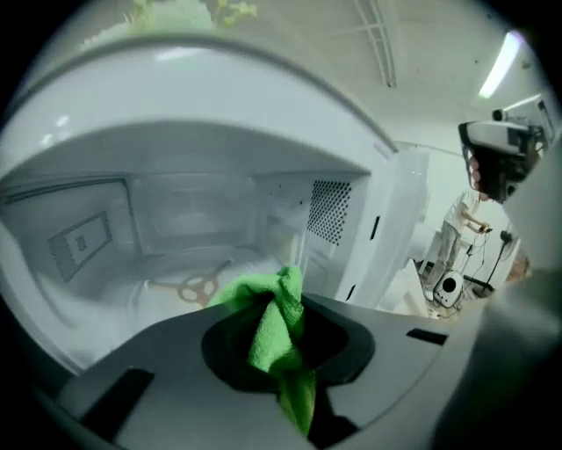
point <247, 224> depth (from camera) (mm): 345
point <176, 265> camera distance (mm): 226
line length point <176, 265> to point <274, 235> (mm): 215
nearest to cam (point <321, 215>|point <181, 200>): point <321, 215>
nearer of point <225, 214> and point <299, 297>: point <299, 297>
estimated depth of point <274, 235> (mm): 246
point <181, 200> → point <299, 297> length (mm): 305
